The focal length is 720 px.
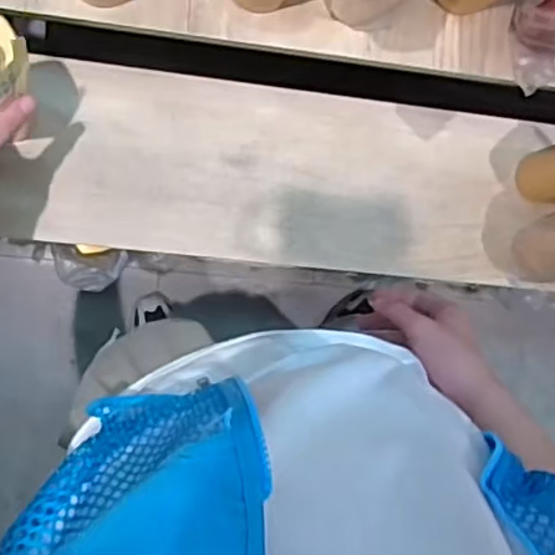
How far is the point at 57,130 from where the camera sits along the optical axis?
76.5 cm

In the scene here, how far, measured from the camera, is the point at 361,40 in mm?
700

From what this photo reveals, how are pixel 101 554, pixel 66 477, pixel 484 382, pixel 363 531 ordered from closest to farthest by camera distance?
pixel 101 554 < pixel 363 531 < pixel 66 477 < pixel 484 382

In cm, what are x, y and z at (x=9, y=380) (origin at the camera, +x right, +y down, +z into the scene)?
(-54.8, 20.9, 143.1)

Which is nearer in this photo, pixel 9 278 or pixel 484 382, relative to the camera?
pixel 484 382

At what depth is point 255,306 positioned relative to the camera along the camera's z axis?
1.59m

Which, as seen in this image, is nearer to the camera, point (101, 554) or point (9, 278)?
point (101, 554)

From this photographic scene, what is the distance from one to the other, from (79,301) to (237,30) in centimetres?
92.3

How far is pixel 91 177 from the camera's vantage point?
76.0 centimetres

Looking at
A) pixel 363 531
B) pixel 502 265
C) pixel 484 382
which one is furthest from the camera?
pixel 502 265

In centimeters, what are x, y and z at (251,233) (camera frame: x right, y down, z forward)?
(-3.0, -5.0, 80.0)

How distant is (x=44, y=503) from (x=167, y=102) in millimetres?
495

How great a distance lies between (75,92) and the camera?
771mm

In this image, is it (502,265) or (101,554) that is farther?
(502,265)

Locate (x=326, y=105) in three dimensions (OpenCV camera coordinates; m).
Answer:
(0.055, -0.199, 0.825)

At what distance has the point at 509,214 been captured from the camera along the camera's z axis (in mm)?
876

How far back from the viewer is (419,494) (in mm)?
343

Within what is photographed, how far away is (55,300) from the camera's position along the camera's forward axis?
1.45 meters

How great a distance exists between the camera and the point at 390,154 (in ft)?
2.77

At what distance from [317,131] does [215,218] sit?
158 millimetres

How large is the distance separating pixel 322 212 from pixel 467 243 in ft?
0.58

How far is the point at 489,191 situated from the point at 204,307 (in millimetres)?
858

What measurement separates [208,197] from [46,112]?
199mm
